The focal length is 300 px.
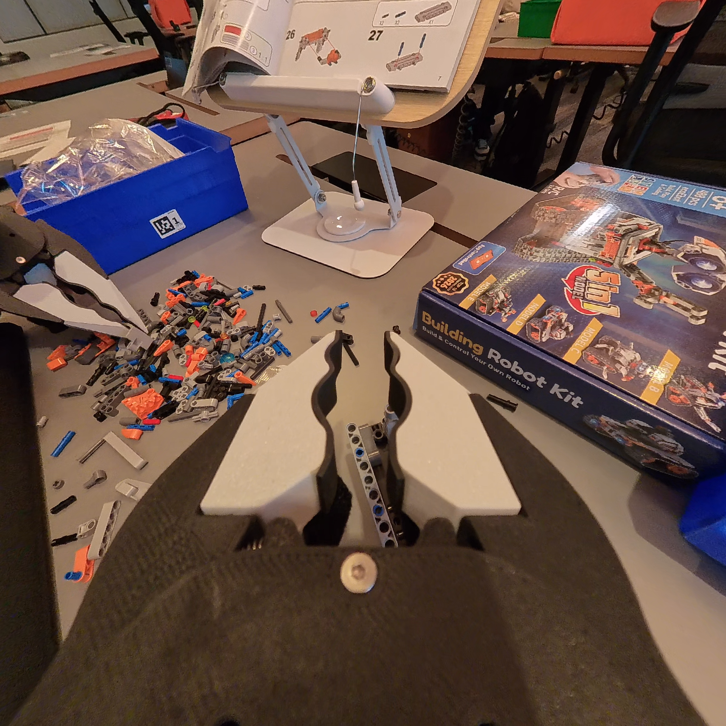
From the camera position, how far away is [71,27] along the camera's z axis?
177.40 inches

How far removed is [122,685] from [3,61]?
3023mm

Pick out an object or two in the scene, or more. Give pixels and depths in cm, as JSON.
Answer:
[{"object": "grey holed beam assembly", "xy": [367, 467], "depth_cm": 17.4}]

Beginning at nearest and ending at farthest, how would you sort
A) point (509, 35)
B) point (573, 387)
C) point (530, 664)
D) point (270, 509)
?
point (530, 664), point (270, 509), point (573, 387), point (509, 35)

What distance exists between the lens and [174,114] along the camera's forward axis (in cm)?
76.0

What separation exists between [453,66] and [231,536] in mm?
329

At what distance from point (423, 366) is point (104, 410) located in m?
0.331

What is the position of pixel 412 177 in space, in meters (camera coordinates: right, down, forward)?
(0.088, -0.328, 0.538)

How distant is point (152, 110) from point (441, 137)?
5.972 feet

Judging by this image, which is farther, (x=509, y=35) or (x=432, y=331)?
(x=509, y=35)

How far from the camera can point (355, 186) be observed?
40.5 centimetres

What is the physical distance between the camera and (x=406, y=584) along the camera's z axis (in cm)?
4.8

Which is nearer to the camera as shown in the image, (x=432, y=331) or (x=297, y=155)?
(x=432, y=331)

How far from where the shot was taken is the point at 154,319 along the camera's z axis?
14.93 inches

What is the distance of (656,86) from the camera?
2.552 ft

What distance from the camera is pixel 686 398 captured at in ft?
0.609

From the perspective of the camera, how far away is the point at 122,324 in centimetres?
32.9

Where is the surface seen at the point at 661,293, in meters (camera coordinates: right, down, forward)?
(0.231, -0.054, 0.236)
